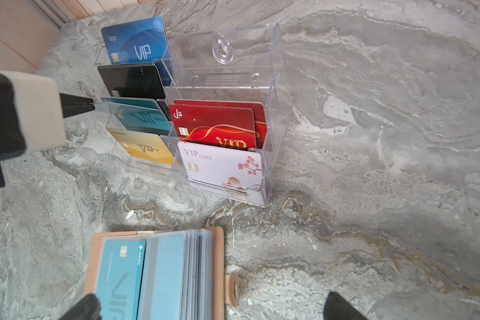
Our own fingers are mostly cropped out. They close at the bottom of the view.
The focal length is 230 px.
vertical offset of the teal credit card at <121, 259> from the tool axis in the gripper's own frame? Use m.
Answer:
down: 0.101
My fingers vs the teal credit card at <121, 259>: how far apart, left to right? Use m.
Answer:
left: 0.093
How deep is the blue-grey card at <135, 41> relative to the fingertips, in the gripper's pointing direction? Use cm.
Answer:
20.0
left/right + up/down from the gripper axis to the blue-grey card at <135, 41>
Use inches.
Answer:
left: 2.8, then up: 3.7
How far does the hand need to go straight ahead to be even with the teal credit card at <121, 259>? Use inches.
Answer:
4.8
